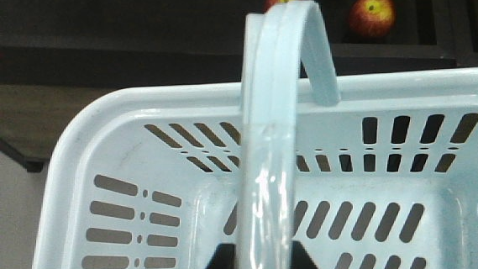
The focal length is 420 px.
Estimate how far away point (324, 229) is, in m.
0.331
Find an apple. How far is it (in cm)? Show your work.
Pixel: (372, 15)
Endpoints: (353, 5), (393, 25)
Size in pixels = √((393 − 353)² + (25 − 5)²) = 45 px
Real size ≈ 6.9 cm
Depth = focal length × real size / size in pixels = 420 × 6.9 / 45 = 64.4 cm
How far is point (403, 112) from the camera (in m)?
0.214
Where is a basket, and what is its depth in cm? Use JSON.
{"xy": [413, 211], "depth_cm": 32.2}
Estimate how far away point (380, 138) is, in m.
0.251
